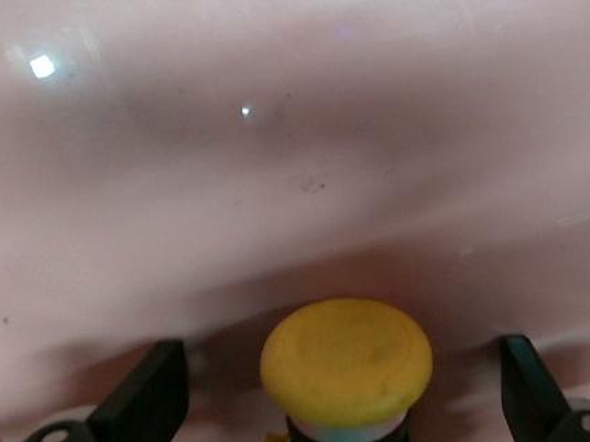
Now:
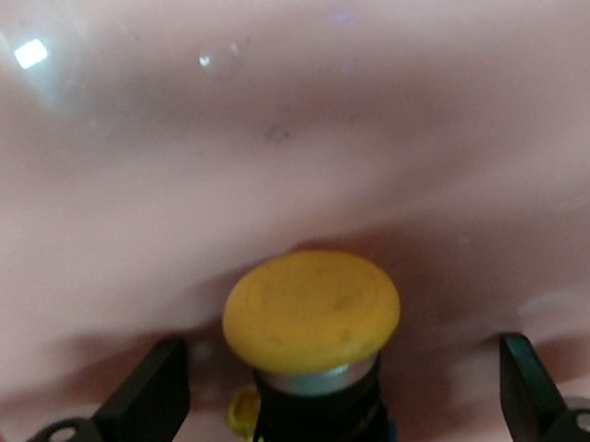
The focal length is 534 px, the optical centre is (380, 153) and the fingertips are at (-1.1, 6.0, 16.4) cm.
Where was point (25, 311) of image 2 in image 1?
[26, 318]
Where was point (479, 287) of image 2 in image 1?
[481, 295]
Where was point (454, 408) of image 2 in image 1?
[457, 413]
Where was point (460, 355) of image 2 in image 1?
[461, 360]
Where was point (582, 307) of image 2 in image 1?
[587, 315]
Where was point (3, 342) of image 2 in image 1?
[3, 347]
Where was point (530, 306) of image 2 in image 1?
[533, 313]
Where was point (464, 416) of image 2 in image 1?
[466, 421]
